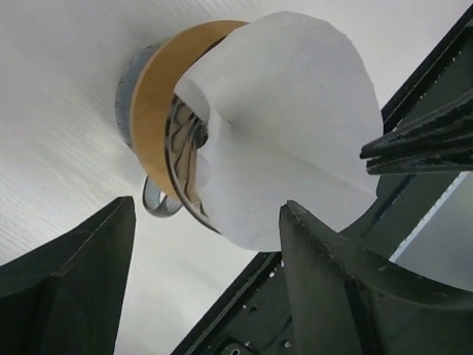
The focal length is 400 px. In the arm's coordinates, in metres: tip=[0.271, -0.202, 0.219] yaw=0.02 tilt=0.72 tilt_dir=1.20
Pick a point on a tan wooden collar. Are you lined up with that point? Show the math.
Tan wooden collar: at (151, 100)
Spot straight below the gripper: (178, 179)
Offset right in the image ≈ -0.001 m
Offset up in the image ≈ 0.033 m
Image right, in the arm's axes = (cos(yaw), sin(yaw)) = (cos(0.02), sin(0.02)) = (1.000, 0.020)
Image up, in the arm's axes = (-sin(yaw), cos(yaw)) = (-0.020, 1.000)
Move = offset right · image right + offset up · image up = -0.001 · (1.000, 0.020) + 0.033 · (-0.020, 1.000) = (-0.002, 0.033) m
Target = tip + move = (0.271, -0.202) + (-0.002, 0.033) = (0.269, -0.169) m
Distance to move = √((-0.002)² + 0.033²) = 0.033 m
Lined up (within 0.02 m)? 0.033 ≥ 0.02, so no
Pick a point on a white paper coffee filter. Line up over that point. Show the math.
White paper coffee filter: at (290, 131)
Spot straight below the gripper: (178, 179)
Offset right in the image ≈ 0.059 m
Offset up in the image ≈ 0.019 m
Image right, in the arm's axes = (cos(yaw), sin(yaw)) = (cos(0.02), sin(0.02)) = (1.000, 0.020)
Image up, in the arm's axes = (-sin(yaw), cos(yaw)) = (-0.020, 1.000)
Move = offset right · image right + offset up · image up = 0.059 · (1.000, 0.020) + 0.019 · (-0.020, 1.000) = (0.059, 0.020) m
Target = tip + move = (0.271, -0.202) + (0.059, 0.020) = (0.330, -0.182) m
Distance to move = √(0.059² + 0.020²) = 0.062 m
Lined up before moving (within 0.02 m)? 0.062 ≥ 0.02, so no
